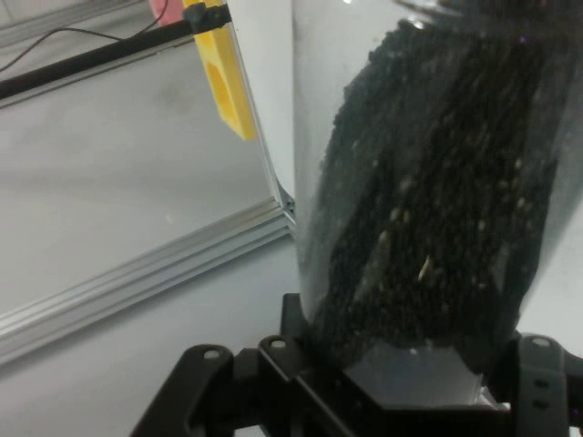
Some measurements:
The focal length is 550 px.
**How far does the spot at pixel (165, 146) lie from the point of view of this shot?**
I'd estimate 135.3 cm.

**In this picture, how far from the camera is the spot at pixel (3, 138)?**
I'd estimate 147.6 cm.

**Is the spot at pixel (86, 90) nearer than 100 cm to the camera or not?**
No.

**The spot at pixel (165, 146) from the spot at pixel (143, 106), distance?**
Around 24.1 cm, point to point.

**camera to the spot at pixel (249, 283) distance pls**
I'd estimate 93.2 cm.

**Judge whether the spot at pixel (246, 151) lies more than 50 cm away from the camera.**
Yes.

